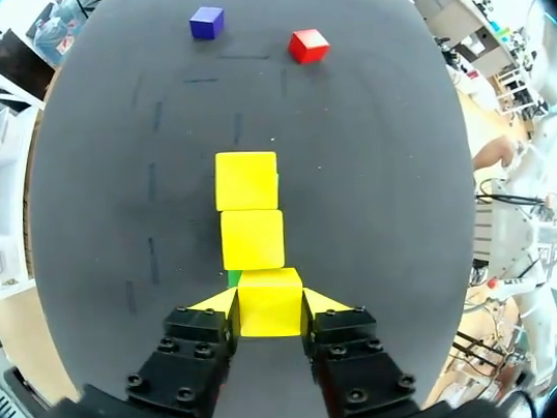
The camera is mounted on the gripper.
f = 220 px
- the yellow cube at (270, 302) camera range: 0.10 meters.
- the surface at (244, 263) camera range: 0.11 meters.
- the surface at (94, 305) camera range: 0.16 meters.
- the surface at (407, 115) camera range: 0.23 meters.
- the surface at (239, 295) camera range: 0.10 meters.
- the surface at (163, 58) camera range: 0.18 meters.
